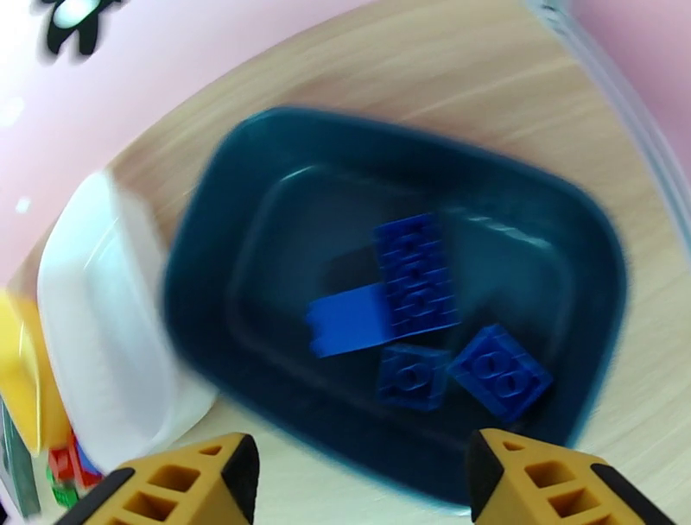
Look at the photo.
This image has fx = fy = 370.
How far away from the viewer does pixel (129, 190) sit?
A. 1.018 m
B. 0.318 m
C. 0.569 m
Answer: B. 0.318 m
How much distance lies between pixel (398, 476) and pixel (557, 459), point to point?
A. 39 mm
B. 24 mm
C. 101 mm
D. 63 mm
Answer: C. 101 mm
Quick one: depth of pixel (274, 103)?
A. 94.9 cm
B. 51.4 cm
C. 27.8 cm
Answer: C. 27.8 cm
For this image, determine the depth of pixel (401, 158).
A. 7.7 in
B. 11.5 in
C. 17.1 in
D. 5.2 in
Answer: A. 7.7 in
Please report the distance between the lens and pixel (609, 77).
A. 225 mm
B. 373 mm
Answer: A. 225 mm
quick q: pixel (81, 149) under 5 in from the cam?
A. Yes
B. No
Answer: B. No
